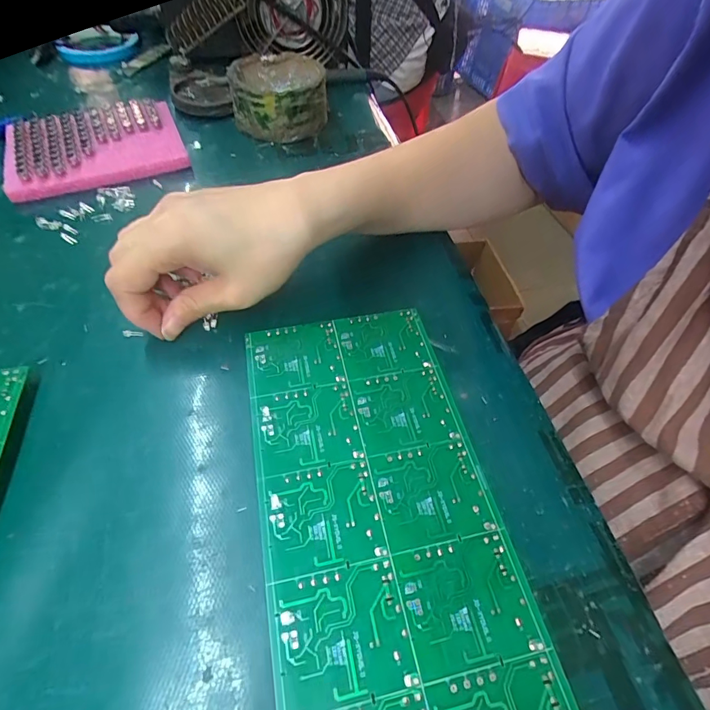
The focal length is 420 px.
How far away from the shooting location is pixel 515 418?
23.4 cm

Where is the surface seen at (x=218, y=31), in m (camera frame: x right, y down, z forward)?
(-0.137, -0.324, 0.416)

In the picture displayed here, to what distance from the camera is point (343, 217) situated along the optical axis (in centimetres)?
24.4

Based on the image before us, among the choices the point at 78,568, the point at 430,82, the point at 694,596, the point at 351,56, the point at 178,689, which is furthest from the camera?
the point at 430,82

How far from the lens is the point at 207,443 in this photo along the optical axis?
22.0 cm

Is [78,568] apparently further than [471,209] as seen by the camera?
No

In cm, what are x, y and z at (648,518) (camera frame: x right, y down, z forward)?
(16.4, 9.1, 23.2)

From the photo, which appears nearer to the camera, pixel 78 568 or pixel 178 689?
pixel 178 689

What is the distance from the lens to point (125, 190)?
0.336m

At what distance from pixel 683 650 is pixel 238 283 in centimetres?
29.7

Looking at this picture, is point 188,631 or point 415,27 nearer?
point 188,631

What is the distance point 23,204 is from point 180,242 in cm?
20.0

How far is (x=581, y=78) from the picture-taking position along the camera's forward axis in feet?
0.826

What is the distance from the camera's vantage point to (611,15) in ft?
0.779

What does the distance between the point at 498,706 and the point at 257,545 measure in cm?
11.2

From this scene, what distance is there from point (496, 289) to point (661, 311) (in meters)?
0.697

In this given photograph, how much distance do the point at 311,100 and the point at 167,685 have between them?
0.422m

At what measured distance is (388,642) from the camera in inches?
6.41

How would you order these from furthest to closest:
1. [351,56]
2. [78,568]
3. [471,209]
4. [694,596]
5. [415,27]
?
[415,27]
[351,56]
[471,209]
[694,596]
[78,568]

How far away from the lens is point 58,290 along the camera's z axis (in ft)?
0.908

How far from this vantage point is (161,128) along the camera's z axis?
1.242 feet

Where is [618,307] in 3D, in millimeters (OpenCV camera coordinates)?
(141, -25, 223)

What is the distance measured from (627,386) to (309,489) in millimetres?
172
